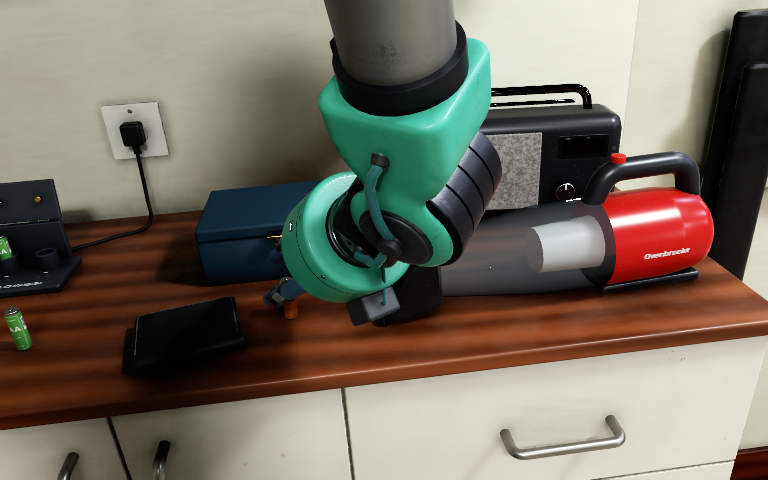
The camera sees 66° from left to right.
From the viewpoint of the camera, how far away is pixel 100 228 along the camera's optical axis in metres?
0.93

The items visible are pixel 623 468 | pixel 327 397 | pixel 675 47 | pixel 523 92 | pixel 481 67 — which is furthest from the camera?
pixel 675 47

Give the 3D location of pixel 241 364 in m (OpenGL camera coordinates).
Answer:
(-0.144, -0.126, -0.595)

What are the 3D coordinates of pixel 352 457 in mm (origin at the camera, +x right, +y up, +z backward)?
(-34, -235, -636)

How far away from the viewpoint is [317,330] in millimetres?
640

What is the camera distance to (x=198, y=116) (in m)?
0.91

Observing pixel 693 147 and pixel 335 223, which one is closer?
pixel 335 223

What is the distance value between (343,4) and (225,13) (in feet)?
2.22

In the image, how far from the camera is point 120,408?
56.0 cm

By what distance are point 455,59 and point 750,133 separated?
0.84m

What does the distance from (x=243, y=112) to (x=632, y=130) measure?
649 millimetres

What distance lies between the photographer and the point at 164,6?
83.9cm

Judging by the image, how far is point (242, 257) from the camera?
28.60 inches

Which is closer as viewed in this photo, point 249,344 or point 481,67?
point 481,67

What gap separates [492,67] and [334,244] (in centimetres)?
59.4

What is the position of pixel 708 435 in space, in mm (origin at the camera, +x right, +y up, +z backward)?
(377, -227, -685)

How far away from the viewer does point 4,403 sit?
56.2 cm

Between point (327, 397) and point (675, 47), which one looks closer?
point (327, 397)

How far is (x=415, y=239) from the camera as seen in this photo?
1.145 feet

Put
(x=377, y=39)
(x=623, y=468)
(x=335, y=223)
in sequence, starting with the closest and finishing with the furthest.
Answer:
(x=377, y=39)
(x=335, y=223)
(x=623, y=468)

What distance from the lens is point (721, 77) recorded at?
0.98 m

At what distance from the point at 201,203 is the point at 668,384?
72.9 centimetres

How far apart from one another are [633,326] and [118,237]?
0.72 m
